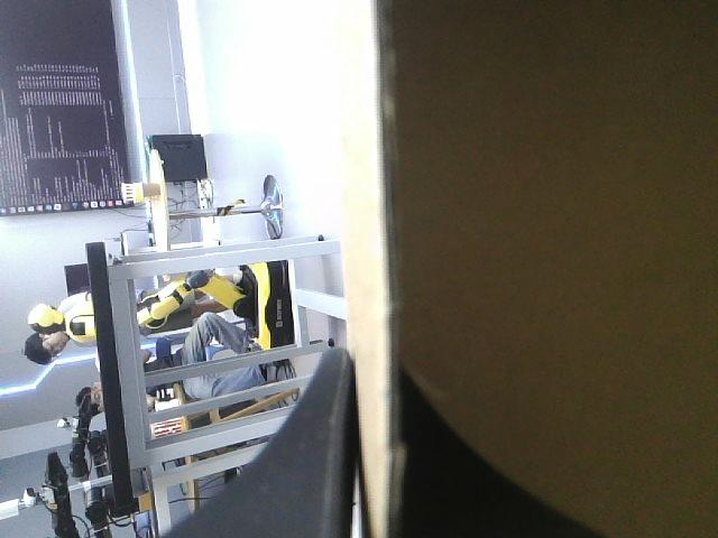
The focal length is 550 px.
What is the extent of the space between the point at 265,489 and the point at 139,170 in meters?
5.35

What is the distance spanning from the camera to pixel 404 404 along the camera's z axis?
0.09 meters

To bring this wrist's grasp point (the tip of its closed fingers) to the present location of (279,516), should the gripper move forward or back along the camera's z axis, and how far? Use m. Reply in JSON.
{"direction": "back", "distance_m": 0.058}

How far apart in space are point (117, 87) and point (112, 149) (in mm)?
547

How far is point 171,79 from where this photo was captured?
5.09 metres

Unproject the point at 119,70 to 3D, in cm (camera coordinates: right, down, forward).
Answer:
(-207.9, -151.9, 494.9)

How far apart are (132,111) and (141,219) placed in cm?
96.4

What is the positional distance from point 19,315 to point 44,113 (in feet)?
5.61

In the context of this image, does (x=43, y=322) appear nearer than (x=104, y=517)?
No

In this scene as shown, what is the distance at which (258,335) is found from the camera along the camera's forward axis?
12.118ft

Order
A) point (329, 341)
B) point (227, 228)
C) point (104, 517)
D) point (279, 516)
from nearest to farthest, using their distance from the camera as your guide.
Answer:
point (279, 516), point (104, 517), point (329, 341), point (227, 228)

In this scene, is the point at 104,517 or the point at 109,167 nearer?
the point at 104,517

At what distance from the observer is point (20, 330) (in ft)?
15.24

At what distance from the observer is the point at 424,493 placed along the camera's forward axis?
6.7 centimetres

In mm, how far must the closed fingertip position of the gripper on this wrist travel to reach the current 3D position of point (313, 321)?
3167

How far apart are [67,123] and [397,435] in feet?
17.82

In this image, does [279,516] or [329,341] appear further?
[329,341]

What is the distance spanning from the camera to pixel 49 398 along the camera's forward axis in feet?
15.47

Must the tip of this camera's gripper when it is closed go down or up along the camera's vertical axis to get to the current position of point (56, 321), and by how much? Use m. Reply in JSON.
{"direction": "down", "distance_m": 0.447}

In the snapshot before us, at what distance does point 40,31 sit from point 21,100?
601mm

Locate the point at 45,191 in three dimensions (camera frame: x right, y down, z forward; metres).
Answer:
(-2.624, -0.428, 4.756)

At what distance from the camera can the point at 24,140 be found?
468.9 cm

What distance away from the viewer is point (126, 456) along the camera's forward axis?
1.69m

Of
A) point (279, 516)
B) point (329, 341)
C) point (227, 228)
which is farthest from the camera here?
point (227, 228)

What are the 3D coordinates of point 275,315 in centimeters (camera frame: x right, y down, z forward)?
(-52.0, 48.7, 363.5)

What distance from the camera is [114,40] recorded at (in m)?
4.93

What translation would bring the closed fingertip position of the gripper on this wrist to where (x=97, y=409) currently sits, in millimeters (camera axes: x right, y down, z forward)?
(-1140, 714, 2355)
